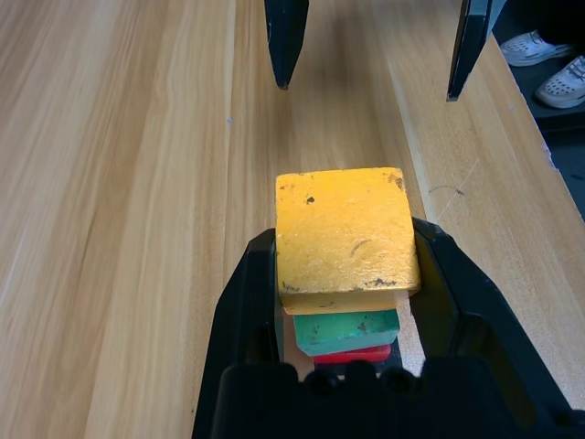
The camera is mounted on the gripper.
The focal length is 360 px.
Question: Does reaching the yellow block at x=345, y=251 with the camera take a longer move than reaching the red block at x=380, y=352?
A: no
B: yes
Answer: A

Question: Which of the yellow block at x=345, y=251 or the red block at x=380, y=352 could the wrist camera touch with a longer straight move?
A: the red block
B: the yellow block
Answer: A

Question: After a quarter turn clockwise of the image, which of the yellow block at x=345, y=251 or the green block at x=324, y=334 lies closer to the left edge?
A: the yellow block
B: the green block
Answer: B

